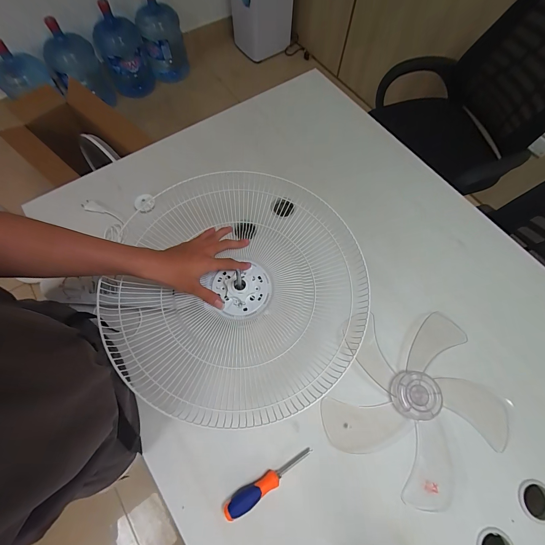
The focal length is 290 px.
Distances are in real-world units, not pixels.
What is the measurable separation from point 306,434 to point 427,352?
31.3cm

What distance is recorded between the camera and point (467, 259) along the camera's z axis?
72.9 centimetres

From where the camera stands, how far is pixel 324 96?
91.5 centimetres

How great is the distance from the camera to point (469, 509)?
52.7 centimetres

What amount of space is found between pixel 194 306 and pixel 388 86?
1203 millimetres

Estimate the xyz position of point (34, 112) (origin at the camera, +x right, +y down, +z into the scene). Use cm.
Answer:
(-115.8, -77.6, 138.8)

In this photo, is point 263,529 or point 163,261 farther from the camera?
point 263,529

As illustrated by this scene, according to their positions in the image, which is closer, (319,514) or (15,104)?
(319,514)

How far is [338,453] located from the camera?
1.810ft

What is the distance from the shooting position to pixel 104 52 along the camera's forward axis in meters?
1.481

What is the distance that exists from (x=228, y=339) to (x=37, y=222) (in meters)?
0.319

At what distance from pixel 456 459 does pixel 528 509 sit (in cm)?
14.1

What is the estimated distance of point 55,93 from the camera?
4.329ft

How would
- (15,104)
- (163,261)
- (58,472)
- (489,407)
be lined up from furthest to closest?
1. (15,104)
2. (489,407)
3. (163,261)
4. (58,472)

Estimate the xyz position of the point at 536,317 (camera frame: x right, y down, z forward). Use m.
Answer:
(0.602, 0.104, 0.651)

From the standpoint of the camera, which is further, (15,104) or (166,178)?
(15,104)

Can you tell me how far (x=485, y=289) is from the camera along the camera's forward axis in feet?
2.289

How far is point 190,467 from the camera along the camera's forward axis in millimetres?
541

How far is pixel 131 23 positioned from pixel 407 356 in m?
1.925

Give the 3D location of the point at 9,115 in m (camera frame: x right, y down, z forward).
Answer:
(-1.301, -0.776, 1.412)

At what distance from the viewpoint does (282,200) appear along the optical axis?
566mm

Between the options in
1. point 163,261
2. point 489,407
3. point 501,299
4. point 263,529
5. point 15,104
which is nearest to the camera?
point 163,261

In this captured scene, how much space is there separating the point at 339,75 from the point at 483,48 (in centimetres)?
120.4
